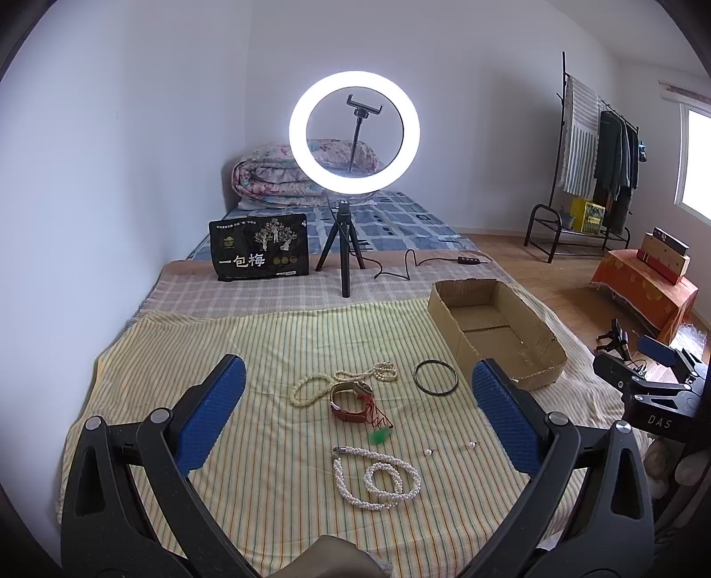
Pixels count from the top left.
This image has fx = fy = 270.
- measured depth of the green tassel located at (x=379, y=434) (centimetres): 30.2
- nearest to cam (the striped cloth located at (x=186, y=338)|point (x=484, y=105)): striped cloth located at (x=186, y=338)
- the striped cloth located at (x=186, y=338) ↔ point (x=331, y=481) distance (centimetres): 34.8
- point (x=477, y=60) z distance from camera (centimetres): 133.7
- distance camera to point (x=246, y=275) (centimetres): 61.1
